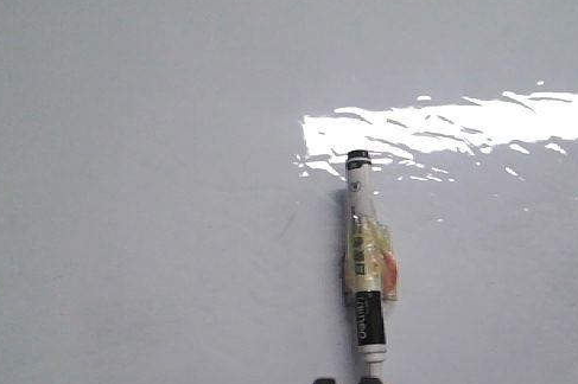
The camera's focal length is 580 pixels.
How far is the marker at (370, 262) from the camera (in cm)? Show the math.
Real size: about 1.8 cm
Endpoints: (350, 263), (383, 262)
Size in pixels = sqrt((383 - 350)^2 + (263 - 262)^2) = 33 px
Depth = focal length * real size / size in pixels = 580 * 1.8 / 33 = 31.6 cm
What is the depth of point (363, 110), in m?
0.362
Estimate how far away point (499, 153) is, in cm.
36.4
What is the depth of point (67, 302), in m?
0.312
